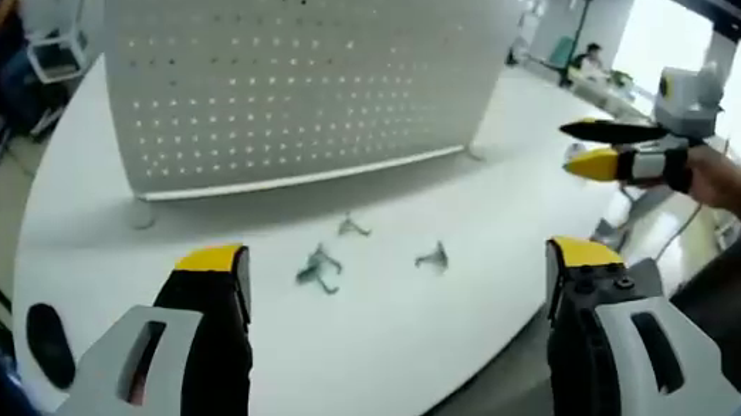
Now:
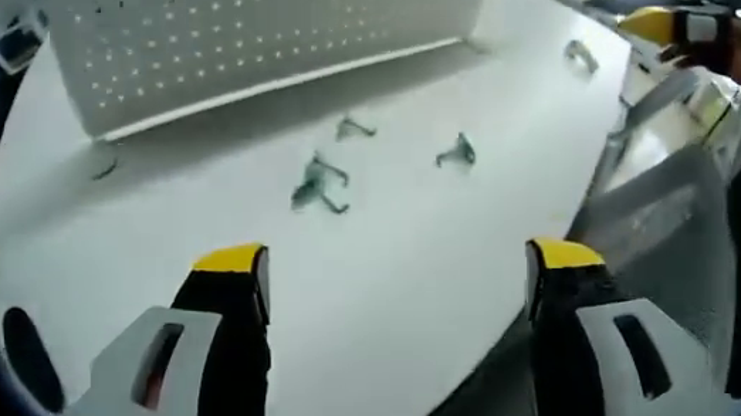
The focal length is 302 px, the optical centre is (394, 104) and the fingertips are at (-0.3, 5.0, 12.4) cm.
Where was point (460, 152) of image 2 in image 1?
[438, 257]
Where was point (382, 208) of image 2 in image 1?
[366, 296]
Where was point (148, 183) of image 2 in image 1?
[179, 244]
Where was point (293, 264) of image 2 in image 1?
[286, 330]
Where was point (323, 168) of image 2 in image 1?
[323, 258]
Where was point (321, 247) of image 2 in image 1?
[312, 321]
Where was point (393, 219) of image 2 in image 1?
[371, 305]
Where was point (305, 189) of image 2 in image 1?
[307, 273]
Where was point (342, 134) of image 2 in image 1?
[342, 231]
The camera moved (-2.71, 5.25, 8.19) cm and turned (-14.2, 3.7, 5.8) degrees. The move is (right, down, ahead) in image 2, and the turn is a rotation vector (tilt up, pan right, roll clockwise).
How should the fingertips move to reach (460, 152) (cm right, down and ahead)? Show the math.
Same point in image 1: (438, 257)
Lens distortion: too large to triangulate
Estimated depth ≈ 35.7 cm
Right of the camera ≈ 8.0 cm
Down from the camera ≈ 5.9 cm
From the fingertips = (right, down, depth) - fingertips = (8.0, 5.9, 35.7) - (-0.3, 5.0, 12.4) = (8.3, 0.9, 23.3) cm
Between the fingers? no
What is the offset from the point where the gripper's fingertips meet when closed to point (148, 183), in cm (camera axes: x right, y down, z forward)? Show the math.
Same point in image 1: (179, 244)
Lens distortion: too large to triangulate
Estimated depth ≈ 21.7 cm
Right of the camera ≈ -24.3 cm
Down from the camera ≈ 7.9 cm
From the fingertips = (right, down, depth) - fingertips = (-24.3, 7.9, 21.7) - (-0.3, 5.0, 12.4) = (-24.0, 2.9, 9.3) cm
Between the fingers? no
